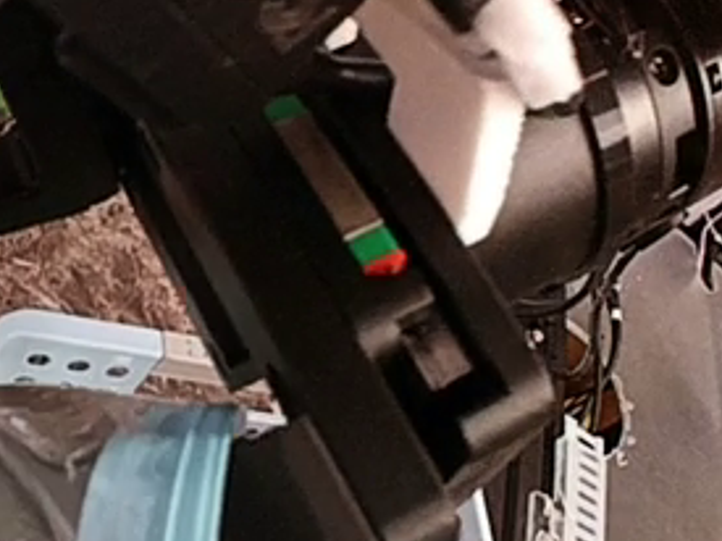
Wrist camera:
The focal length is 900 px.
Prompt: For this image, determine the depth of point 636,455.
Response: 0.613 meters

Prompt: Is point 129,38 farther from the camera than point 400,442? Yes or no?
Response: no

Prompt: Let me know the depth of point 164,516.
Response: 0.089 meters

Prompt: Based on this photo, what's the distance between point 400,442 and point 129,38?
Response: 0.054 meters

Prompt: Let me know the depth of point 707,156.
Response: 0.147 meters

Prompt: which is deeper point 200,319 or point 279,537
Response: point 200,319

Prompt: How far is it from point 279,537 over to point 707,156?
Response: 0.098 meters

